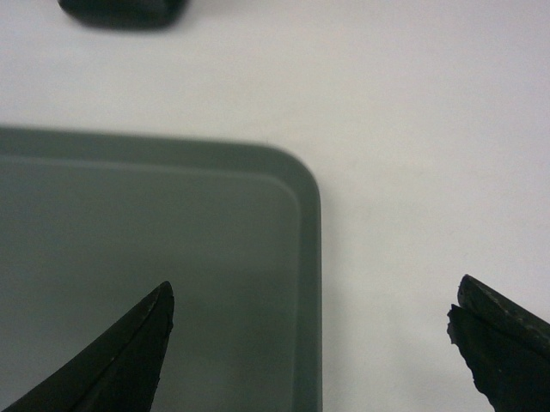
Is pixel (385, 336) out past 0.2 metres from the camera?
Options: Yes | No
No
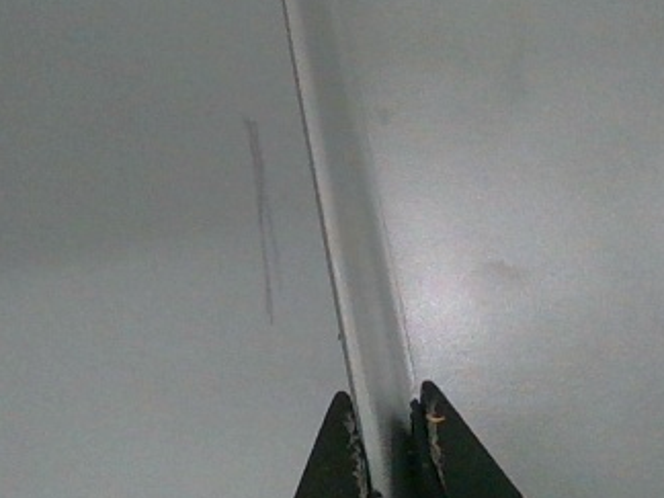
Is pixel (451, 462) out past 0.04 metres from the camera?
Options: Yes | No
Yes
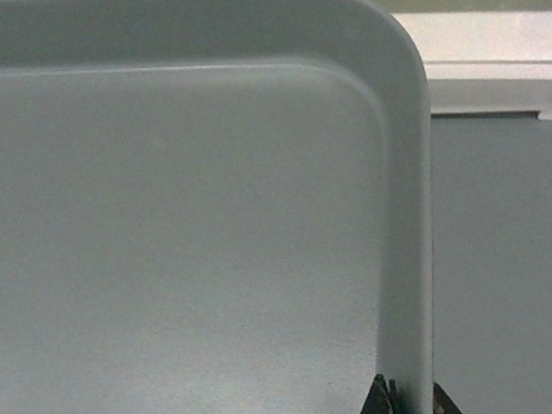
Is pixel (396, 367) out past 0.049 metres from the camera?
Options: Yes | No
Yes
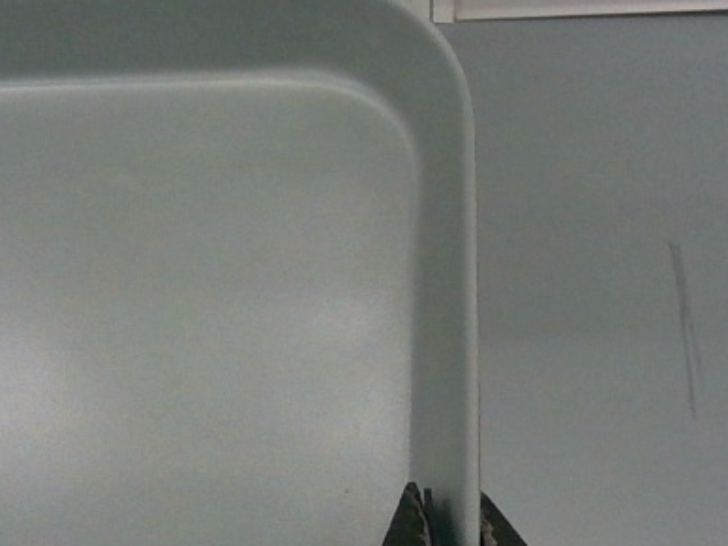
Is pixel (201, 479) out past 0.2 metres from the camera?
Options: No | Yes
No
